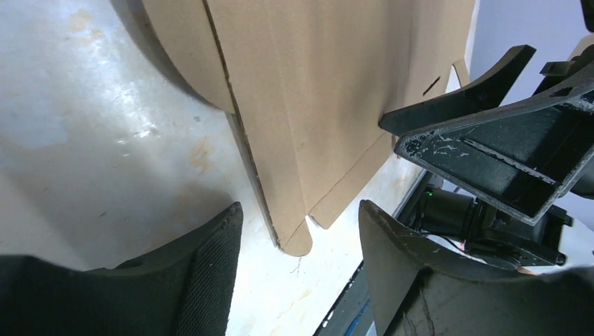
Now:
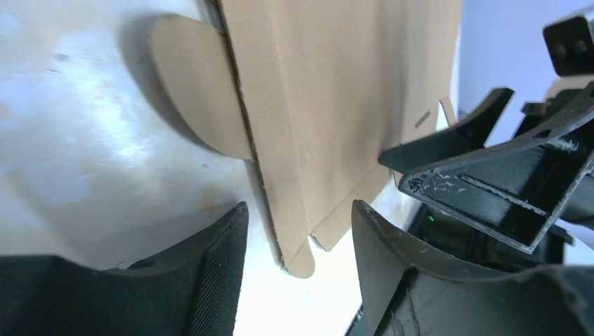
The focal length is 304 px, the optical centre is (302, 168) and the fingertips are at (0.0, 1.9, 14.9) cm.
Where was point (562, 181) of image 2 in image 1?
[579, 147]
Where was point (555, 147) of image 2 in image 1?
[575, 107]
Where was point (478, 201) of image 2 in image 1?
[481, 167]
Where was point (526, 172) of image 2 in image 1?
[538, 136]
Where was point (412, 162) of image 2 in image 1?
[415, 126]
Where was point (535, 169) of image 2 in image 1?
[549, 133]
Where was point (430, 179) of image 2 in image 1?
[429, 141]
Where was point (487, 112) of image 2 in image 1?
[502, 72]
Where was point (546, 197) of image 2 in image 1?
[557, 165]
